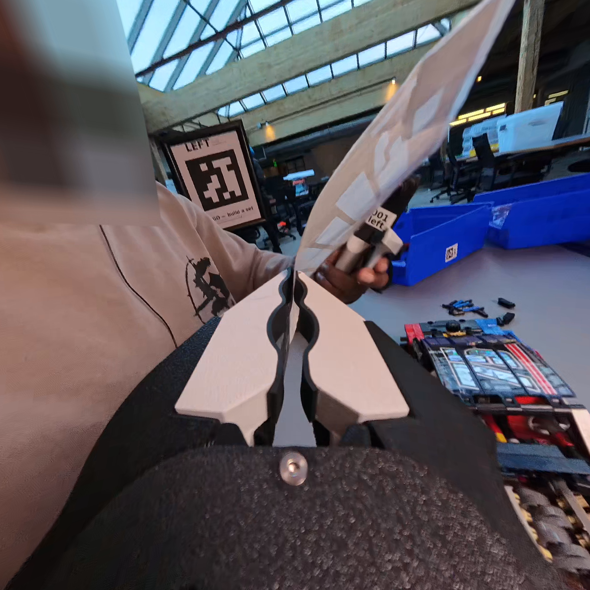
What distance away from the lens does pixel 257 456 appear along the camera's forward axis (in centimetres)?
5.1

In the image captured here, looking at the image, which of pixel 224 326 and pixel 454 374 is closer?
pixel 224 326

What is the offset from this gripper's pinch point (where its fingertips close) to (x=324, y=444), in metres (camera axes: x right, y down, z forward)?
(0.027, 0.151, 0.073)

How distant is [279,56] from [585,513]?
6057mm

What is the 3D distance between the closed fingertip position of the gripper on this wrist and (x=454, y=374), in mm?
144

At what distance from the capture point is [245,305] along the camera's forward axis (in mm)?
103

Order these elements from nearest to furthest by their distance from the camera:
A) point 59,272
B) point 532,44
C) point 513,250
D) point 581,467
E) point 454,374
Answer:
1. point 581,467
2. point 454,374
3. point 59,272
4. point 513,250
5. point 532,44

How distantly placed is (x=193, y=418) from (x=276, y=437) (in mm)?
220

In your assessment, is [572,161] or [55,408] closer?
[55,408]

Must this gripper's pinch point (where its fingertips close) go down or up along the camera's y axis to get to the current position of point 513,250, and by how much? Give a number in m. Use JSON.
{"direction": "up", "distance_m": 0.082}

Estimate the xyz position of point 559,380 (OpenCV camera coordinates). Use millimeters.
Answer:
(173, 56, 162)

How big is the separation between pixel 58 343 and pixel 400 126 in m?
0.271

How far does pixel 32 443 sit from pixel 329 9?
714.3cm

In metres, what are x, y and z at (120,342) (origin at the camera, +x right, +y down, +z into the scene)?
(-0.166, 0.045, 0.235)

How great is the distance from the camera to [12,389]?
0.565 ft

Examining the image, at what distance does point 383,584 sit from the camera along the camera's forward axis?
0.037 m

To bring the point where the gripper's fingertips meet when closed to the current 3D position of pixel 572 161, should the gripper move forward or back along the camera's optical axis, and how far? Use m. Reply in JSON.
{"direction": "forward", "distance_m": 3.122}

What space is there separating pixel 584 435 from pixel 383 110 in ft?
0.669

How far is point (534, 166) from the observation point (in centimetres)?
289.9

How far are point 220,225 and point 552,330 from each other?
0.818 metres

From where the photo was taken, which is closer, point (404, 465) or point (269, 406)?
point (404, 465)

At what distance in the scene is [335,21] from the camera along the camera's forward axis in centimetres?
405.1

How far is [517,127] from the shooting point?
3.276m

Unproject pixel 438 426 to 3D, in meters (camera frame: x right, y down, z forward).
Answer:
(0.035, 0.032, 0.061)

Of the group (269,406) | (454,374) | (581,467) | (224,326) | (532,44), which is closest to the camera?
(269,406)

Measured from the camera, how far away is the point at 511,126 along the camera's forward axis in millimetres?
3309

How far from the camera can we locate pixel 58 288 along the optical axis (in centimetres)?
21.1
